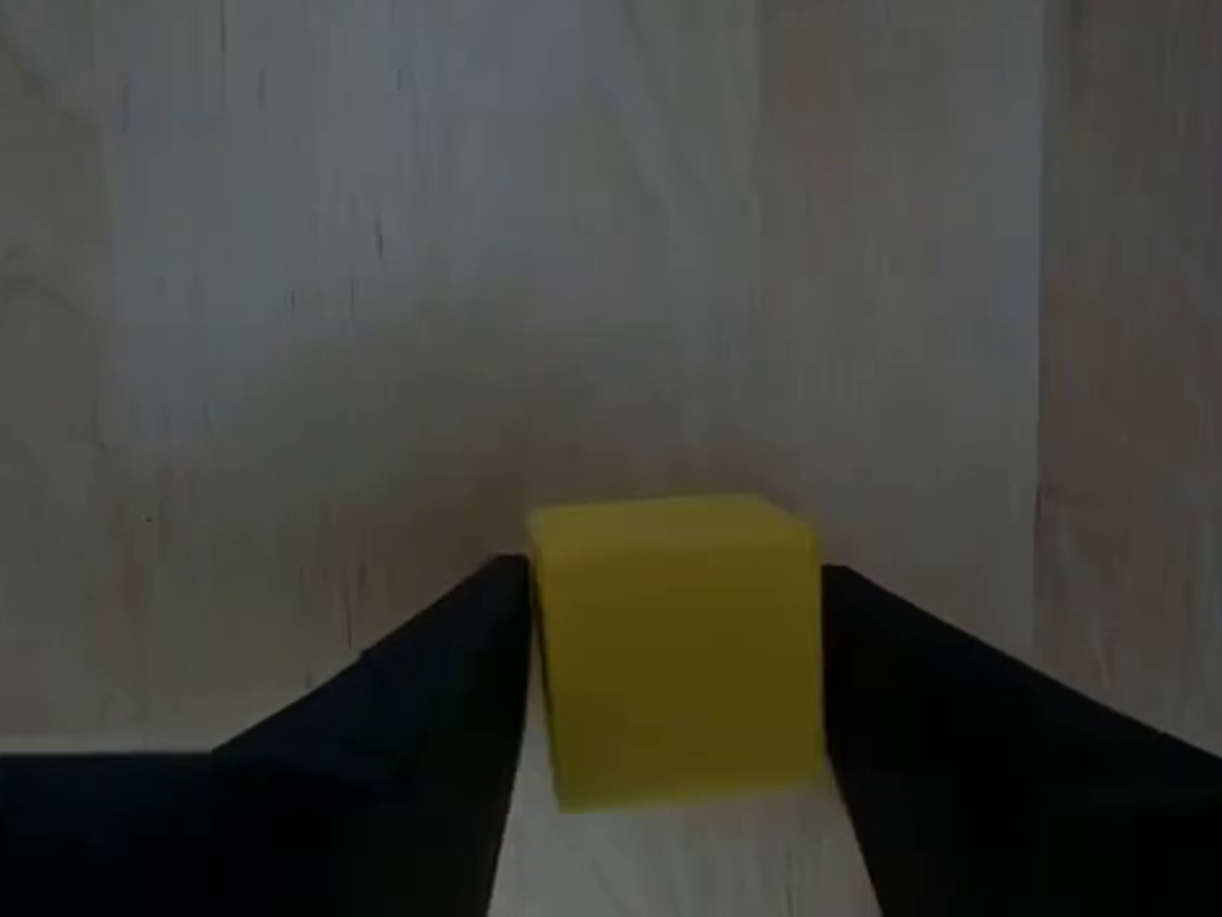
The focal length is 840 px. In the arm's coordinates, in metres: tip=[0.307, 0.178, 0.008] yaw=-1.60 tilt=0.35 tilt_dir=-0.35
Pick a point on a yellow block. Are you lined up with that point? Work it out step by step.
Yellow block: pixel (678, 579)
Spot straight below the gripper: (671, 596)
Offset right in the picture: about -0.003 m
Offset up in the picture: about 0.006 m
Picture right, in the arm's axes = (cos(yaw), sin(yaw)) = (cos(-1.60), sin(-1.60)) = (-0.029, -1.000)
Picture up, in the arm's axes = (-sin(yaw), cos(yaw)) = (1.000, -0.029)
Move = offset right * picture right + offset up * picture up = -0.003 * (-0.029, -1.000) + 0.006 * (1.000, -0.029) = (0.006, 0.003) m
Goal = tip + move = (0.307, 0.178) + (0.006, 0.003) = (0.313, 0.181) m
Distance to move = sqrt(0.006^2 + 0.003^2) = 0.007 m
Lined up (within 0.02 m)? 0.007 < 0.02, so yes
